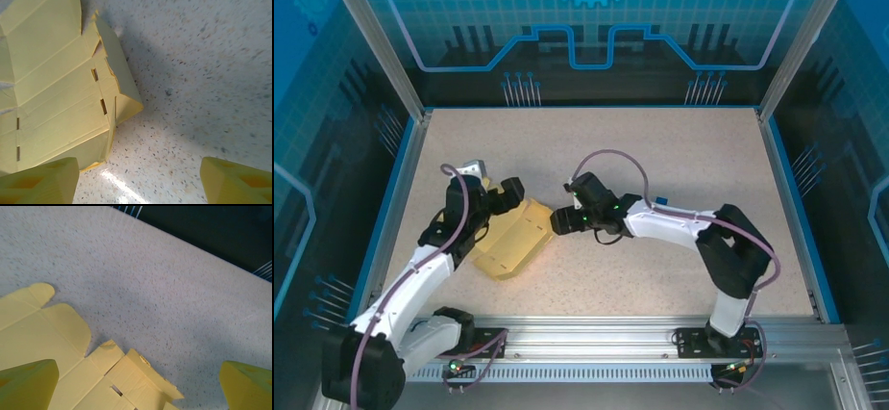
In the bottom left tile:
Q: Report the distance the box near (55,346) lies ahead of the fingertips along the gripper's heading. Report lengths in millimetres.
A: 116
Q: If the gripper were to line up with the box near (55,346), would it shift left or right?
A: left
